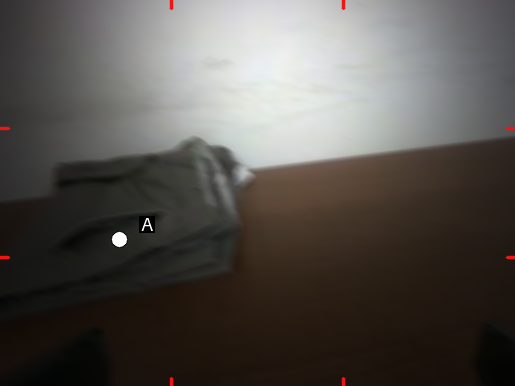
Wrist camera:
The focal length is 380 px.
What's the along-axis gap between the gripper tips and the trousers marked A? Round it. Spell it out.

twenty-eight centimetres

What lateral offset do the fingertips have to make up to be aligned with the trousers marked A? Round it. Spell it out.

left: nineteen centimetres

